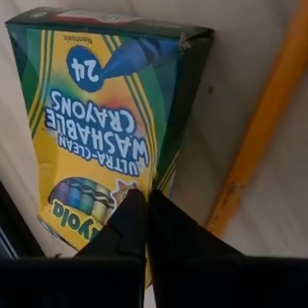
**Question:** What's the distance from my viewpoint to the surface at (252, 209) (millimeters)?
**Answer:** 95 millimeters.

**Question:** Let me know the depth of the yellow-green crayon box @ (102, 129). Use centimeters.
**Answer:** 10.2 centimeters.

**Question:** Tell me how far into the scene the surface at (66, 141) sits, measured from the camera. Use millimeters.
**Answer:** 115 millimeters.

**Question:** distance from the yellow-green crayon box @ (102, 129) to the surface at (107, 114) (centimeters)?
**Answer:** 0.7 centimeters.

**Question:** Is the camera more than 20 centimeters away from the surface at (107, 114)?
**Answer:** Nope.

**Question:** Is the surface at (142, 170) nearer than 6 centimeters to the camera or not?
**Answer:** Nope.

